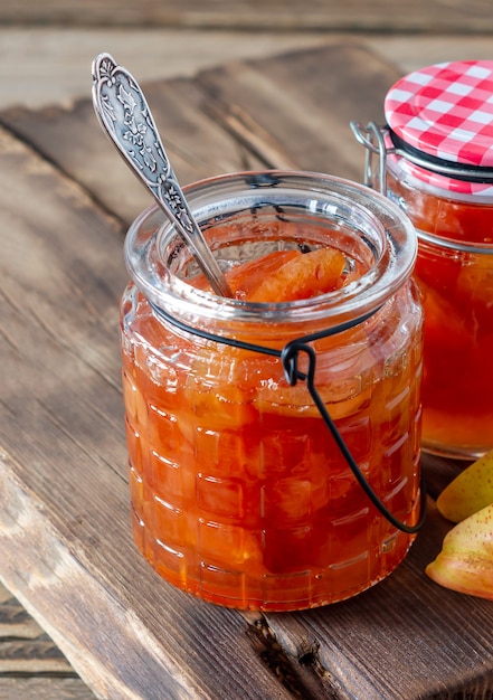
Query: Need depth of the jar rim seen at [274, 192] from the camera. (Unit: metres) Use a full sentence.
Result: Relative to the camera, the jar rim seen at [274, 192] sits at a depth of 0.547 metres.
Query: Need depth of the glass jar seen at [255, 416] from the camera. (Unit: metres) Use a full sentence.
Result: Relative to the camera, the glass jar seen at [255, 416] sits at a depth of 0.499 metres.
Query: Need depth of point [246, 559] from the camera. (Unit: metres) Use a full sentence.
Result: Relative to the camera, point [246, 559] sits at a depth of 0.527 metres.
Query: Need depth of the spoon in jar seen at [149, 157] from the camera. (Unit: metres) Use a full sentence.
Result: Relative to the camera, the spoon in jar seen at [149, 157] sits at a depth of 0.505 metres.
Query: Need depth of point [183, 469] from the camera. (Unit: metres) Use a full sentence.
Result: Relative to the camera, point [183, 469] sits at a depth of 0.520 metres.
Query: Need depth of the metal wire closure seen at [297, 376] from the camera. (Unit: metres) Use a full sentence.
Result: Relative to the camera, the metal wire closure seen at [297, 376] sits at a depth of 0.482 metres.
